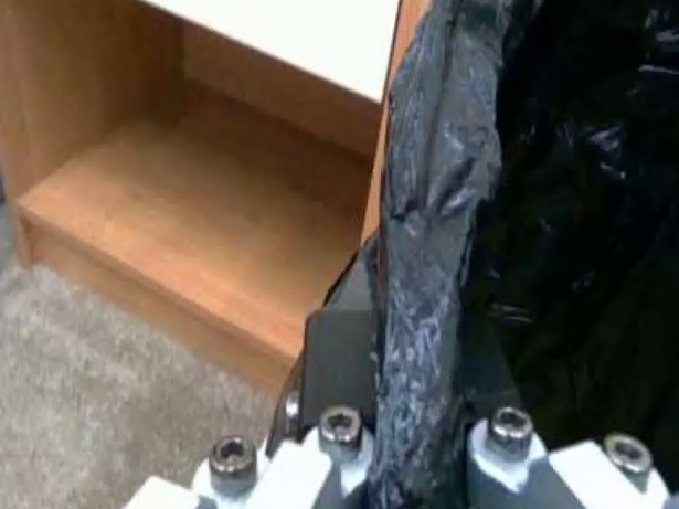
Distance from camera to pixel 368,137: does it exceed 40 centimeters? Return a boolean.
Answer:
True
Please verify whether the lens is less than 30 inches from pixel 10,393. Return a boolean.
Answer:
True
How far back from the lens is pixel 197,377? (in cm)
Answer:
Approximately 55.5 centimeters
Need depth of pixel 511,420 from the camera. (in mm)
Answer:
Approximately 93 millimeters
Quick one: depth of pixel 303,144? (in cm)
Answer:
Approximately 74.1 centimeters
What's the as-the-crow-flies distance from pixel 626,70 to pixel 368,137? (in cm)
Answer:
Approximately 57.6 centimeters
